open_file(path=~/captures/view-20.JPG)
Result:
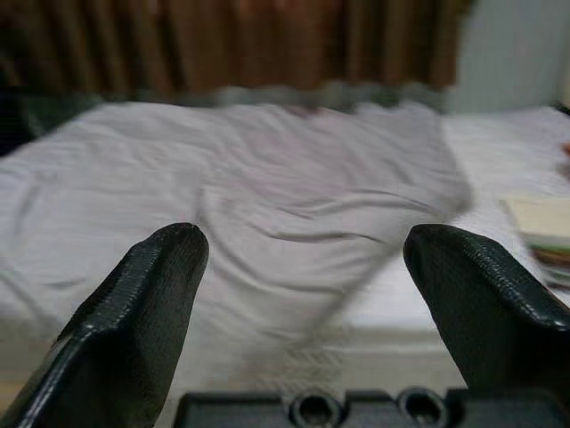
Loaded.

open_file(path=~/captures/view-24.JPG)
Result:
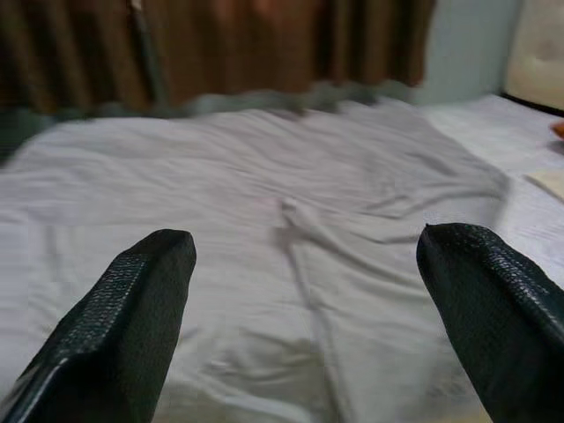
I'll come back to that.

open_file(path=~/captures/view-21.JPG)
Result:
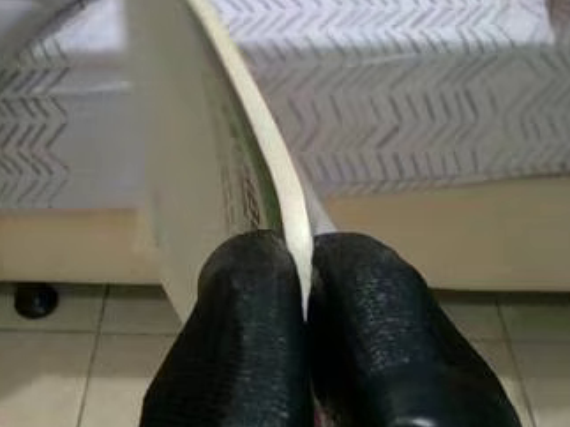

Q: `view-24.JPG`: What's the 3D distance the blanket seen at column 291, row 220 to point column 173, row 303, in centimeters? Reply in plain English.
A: About 49.9 centimetres, straight-line.
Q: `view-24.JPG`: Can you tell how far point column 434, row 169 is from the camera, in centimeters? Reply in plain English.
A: The depth is 83.9 centimetres.
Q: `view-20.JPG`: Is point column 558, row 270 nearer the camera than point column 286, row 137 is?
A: Yes
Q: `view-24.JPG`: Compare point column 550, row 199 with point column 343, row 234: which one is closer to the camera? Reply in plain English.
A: Point column 343, row 234, I think.
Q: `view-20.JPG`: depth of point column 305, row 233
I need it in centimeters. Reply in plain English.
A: Roughly 59.3 centimetres.
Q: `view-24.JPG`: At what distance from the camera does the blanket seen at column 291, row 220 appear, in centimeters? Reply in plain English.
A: Looks like 58.3 centimetres.
